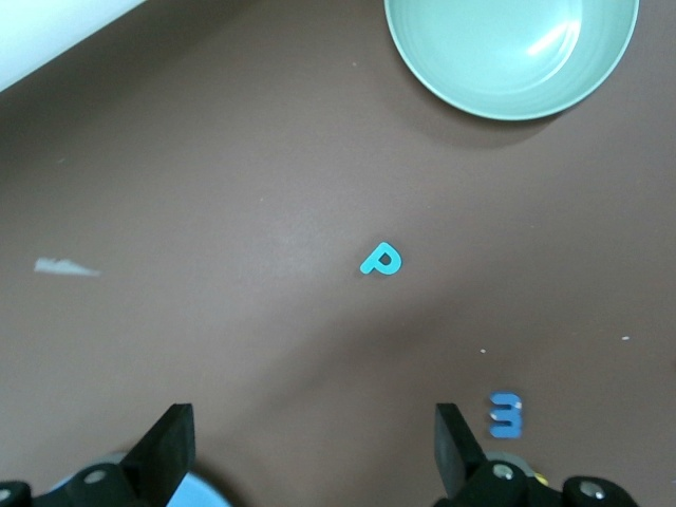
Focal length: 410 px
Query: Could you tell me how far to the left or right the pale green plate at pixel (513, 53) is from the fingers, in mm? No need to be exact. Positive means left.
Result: -156
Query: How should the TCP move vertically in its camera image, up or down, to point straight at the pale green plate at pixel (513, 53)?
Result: up
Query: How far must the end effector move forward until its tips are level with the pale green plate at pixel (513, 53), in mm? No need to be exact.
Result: 199
